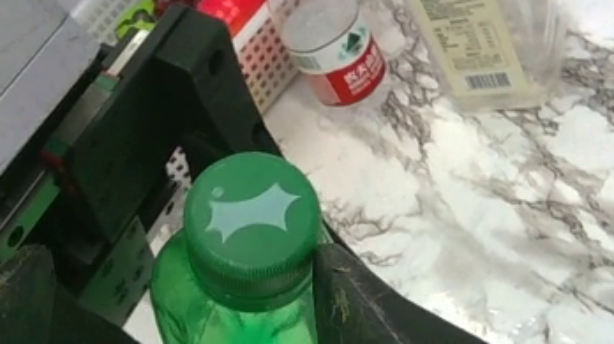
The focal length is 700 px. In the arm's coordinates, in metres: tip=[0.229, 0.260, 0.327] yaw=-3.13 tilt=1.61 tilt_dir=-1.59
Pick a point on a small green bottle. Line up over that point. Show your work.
Small green bottle: pixel (233, 299)
Going straight down, the gripper lands at: (251, 327)
Offset right in the image ≈ 0.005 m (measured parallel to the ground, though from here the point appears left of the landing spot)
Offset up in the image ≈ -0.004 m
Image right, in the arm's axes = (cos(yaw), sin(yaw)) = (cos(-3.13), sin(-3.13)) = (-1.000, -0.012)
Image up, in the arm's axes = (-sin(yaw), cos(yaw)) = (0.012, -1.000)
Move = offset right × image right + offset up × image up = 0.005 × (-1.000, -0.012) + (-0.004) × (0.012, -1.000) = (-0.005, 0.004) m
New position = tip + move = (0.229, 0.260) + (-0.005, 0.004) = (0.224, 0.264) m
Length of the move = √((-0.005)² + 0.004²) = 0.006 m
Already lined up (within 0.02 m)? 0.006 < 0.02, so yes
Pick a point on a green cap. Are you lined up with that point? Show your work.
Green cap: pixel (253, 219)
Going straight down, the gripper lands at: (251, 327)
Offset right in the image ≈ 0.018 m
Offset up in the image ≈ 0.004 m
Image right, in the arm's axes = (cos(yaw), sin(yaw)) = (cos(-3.13), sin(-3.13)) = (-1.000, -0.012)
Image up, in the arm's axes = (-sin(yaw), cos(yaw)) = (0.012, -1.000)
Move = offset right × image right + offset up × image up = 0.018 × (-1.000, -0.012) + 0.004 × (0.012, -1.000) = (-0.018, -0.004) m
New position = tip + move = (0.229, 0.260) + (-0.018, -0.004) = (0.211, 0.256) m
Length of the move = √((-0.018)² + (-0.004)²) = 0.018 m
Lined up (within 0.02 m)? 0.018 < 0.02, so yes
